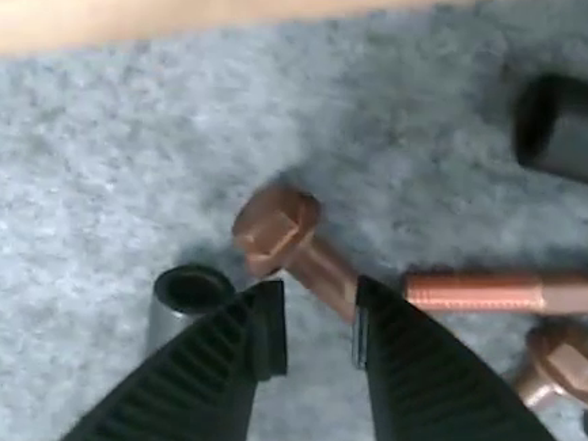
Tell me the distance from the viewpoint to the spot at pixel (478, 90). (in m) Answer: 0.118 m
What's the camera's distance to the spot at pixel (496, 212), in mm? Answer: 131 mm
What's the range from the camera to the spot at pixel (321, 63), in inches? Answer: 4.6 in
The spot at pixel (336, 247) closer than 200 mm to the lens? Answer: Yep
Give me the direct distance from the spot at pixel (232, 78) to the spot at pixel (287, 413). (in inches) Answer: 3.6 in
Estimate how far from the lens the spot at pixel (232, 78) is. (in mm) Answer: 120 mm
